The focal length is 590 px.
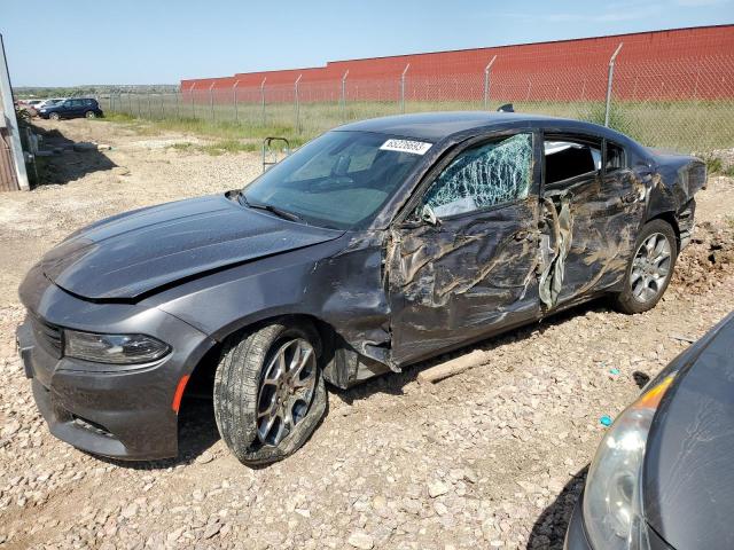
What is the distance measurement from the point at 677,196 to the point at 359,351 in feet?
10.3

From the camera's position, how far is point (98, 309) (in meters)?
2.61

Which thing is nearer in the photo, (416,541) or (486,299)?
(416,541)

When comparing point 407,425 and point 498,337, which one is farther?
point 498,337

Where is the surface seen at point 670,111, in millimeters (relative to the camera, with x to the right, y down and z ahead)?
(7048, -3797, 13680)

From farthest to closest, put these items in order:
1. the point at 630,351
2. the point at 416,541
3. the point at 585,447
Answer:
the point at 630,351 > the point at 585,447 > the point at 416,541

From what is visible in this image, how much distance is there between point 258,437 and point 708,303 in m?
4.11

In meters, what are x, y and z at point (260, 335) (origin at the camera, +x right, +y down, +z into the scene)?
(-0.50, 0.28, 2.77)

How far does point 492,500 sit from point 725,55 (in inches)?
822

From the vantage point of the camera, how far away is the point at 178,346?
2539mm

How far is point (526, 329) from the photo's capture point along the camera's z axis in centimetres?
452

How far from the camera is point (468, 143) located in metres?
3.49

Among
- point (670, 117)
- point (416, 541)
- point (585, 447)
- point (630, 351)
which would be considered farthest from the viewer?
point (670, 117)

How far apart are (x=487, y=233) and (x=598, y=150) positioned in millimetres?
1367

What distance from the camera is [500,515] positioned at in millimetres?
2662

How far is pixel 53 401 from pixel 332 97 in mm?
24136

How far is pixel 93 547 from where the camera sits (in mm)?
2512

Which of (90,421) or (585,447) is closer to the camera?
(90,421)

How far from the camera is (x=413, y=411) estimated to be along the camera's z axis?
3.45 metres

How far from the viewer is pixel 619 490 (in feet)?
5.75

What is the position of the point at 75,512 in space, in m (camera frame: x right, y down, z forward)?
(-1.34, 1.09, 2.71)

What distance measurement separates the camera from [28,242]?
7.74m

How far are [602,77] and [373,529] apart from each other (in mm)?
21067
